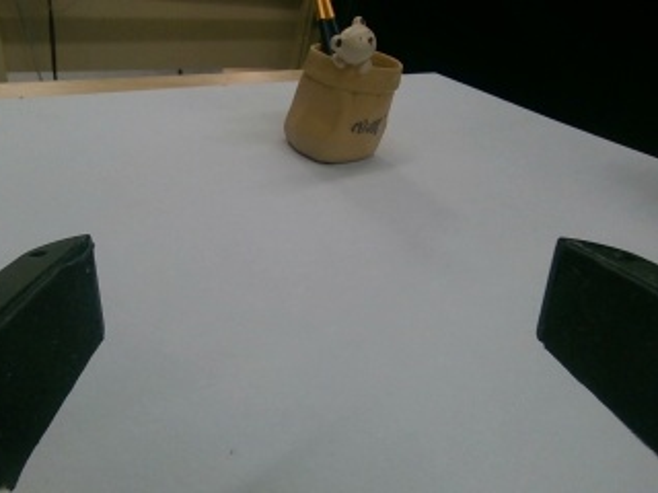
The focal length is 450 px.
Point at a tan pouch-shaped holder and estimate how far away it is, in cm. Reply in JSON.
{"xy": [342, 103], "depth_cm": 33.2}
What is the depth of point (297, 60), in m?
1.990
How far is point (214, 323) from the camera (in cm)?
20.2
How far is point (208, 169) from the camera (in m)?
0.320
